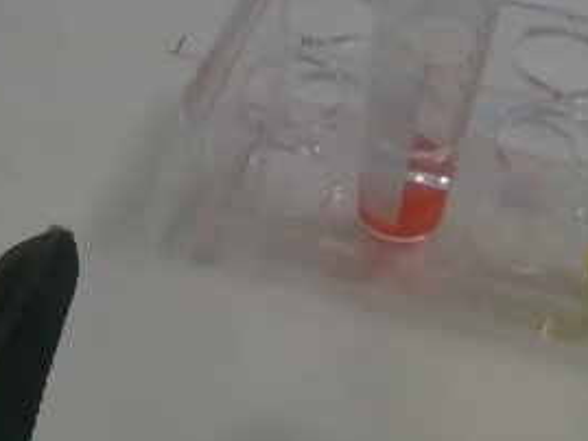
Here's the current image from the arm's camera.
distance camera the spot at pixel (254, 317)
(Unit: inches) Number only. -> 9.5
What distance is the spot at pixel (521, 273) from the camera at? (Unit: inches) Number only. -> 9.7
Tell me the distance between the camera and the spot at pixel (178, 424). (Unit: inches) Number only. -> 8.6
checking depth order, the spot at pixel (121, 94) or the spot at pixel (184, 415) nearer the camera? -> spot at pixel (184, 415)
